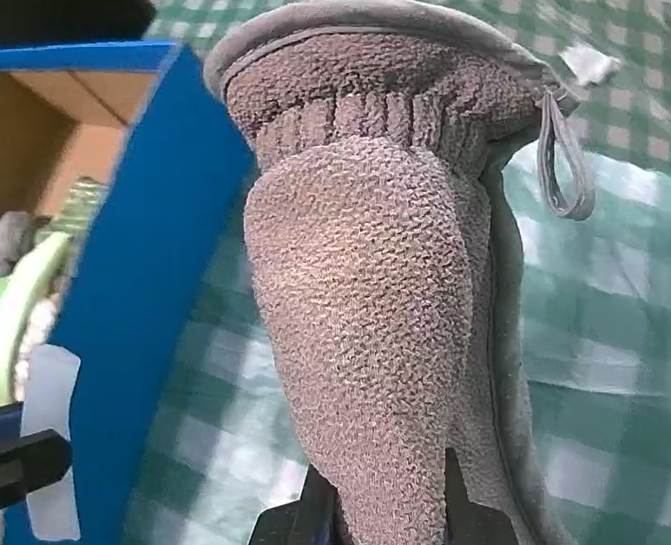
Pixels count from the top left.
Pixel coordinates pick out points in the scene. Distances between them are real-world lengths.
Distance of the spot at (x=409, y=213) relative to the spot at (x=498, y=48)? Roughly 4.4 cm in a straight line.
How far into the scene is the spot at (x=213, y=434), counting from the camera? I'd say 30.2 cm.
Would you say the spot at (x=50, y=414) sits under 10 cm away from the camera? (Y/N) N.
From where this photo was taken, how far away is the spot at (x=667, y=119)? That's 62.7 cm.
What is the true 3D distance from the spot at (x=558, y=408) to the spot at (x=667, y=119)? Looks like 58.6 cm.
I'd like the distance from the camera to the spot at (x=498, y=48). It's 10.2 cm away.
